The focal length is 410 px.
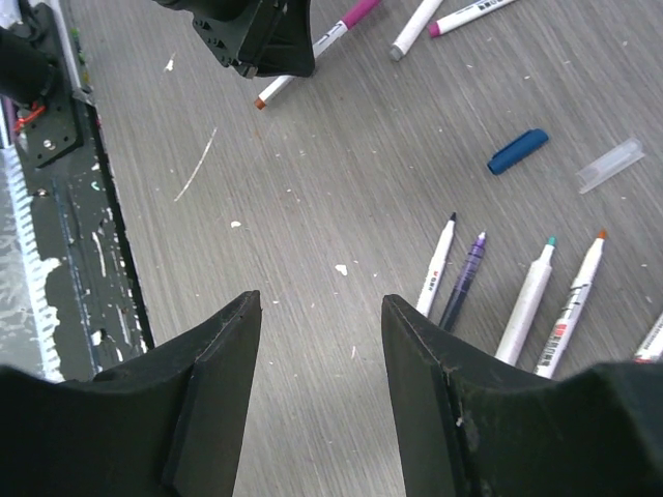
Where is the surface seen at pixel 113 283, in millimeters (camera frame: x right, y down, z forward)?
(-209, 30, 398)

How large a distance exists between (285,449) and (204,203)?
22.3 cm

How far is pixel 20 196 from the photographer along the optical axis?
45.6 cm

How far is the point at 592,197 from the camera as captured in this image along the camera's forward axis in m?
0.27

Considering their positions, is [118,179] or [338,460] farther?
[118,179]

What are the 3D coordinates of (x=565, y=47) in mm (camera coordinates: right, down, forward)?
(172, -149, 290)

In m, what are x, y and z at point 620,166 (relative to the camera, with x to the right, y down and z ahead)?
(0.194, -0.057, 0.265)

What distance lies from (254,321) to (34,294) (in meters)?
0.41

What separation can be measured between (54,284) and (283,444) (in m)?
0.29

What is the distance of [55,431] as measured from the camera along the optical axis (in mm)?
43

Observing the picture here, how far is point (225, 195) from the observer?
36.8 cm

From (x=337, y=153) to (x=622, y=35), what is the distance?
0.21m

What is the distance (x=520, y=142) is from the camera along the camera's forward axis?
0.928 ft

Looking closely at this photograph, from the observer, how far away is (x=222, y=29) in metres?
0.26

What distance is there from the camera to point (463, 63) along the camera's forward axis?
1.025 feet

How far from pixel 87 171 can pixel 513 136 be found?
0.41 metres

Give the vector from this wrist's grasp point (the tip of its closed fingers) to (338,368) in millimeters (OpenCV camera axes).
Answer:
(12, 71, 165)

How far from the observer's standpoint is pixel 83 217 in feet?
1.39

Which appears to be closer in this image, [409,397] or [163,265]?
[409,397]

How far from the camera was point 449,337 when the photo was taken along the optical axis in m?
0.10

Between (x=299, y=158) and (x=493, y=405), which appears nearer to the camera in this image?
(x=493, y=405)

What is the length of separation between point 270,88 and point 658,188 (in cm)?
30.0

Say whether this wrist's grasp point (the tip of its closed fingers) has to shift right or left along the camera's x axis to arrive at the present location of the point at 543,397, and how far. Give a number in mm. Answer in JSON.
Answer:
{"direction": "right", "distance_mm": 26}

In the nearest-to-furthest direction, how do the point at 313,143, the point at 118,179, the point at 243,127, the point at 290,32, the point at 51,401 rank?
the point at 51,401 < the point at 290,32 < the point at 313,143 < the point at 243,127 < the point at 118,179

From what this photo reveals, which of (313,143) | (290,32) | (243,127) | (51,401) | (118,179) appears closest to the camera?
(51,401)

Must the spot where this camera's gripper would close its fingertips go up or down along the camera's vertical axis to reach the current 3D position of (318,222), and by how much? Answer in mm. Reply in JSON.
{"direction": "up", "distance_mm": 43}

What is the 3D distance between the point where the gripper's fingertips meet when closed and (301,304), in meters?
0.18
